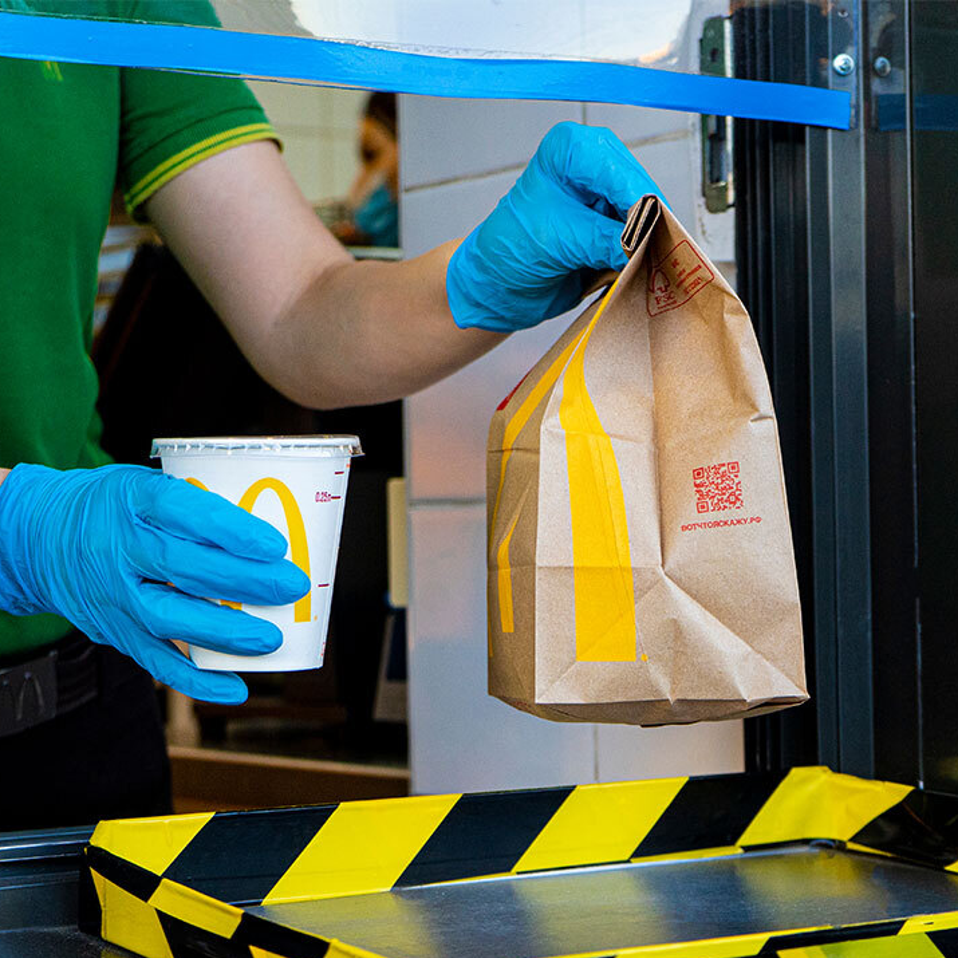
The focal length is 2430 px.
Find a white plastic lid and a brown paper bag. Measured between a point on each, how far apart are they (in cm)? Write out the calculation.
White plastic lid: at (264, 446), depth ~ 107.1 cm
Brown paper bag: at (642, 505), depth ~ 112.1 cm
Difference in the image plane ~ 17.1 cm
Depth difference = 112.1 - 107.1 = 5.0 cm
Distance = sqrt(difference in the image plane**2 + depth difference**2) = sqrt(17.1**2 + 5.0**2) = 17.8 cm
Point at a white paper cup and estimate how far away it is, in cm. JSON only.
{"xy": [291, 512], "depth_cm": 108.3}
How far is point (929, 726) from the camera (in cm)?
130.0
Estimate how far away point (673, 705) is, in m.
1.117
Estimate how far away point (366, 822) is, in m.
1.169
